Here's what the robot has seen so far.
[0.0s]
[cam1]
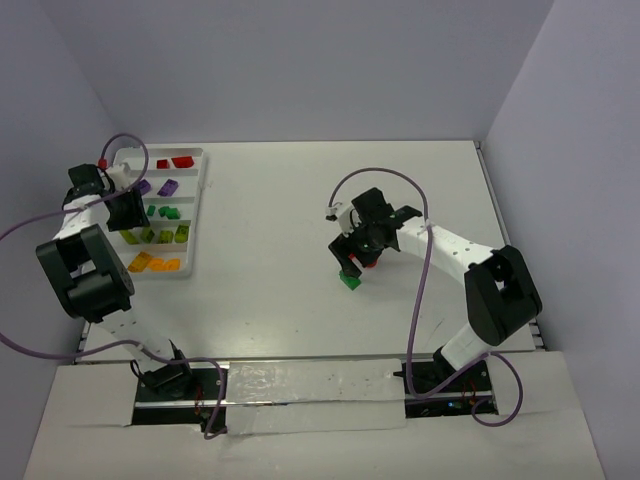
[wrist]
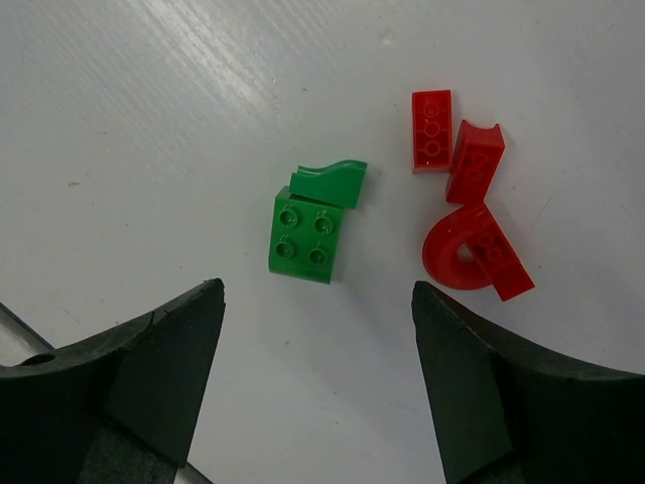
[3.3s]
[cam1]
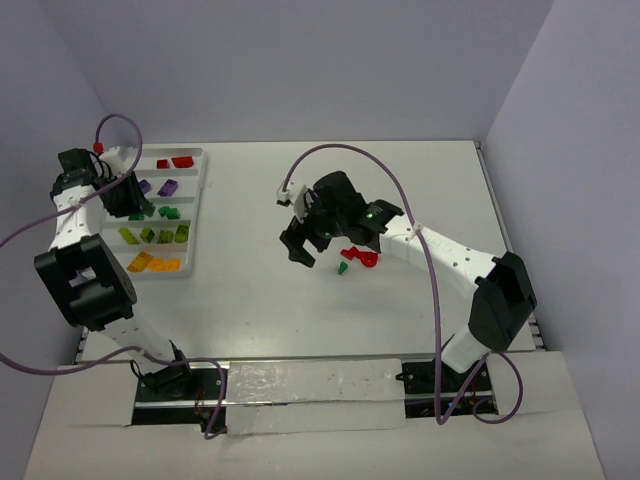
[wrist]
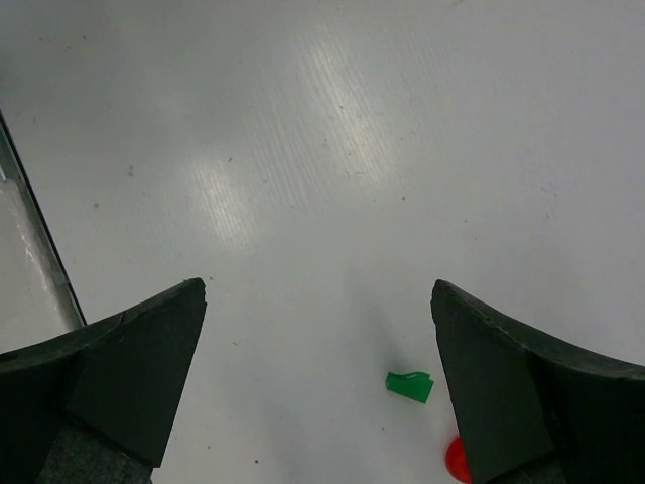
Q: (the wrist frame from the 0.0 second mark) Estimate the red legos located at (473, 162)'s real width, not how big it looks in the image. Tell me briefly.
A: 18 millimeters or so.
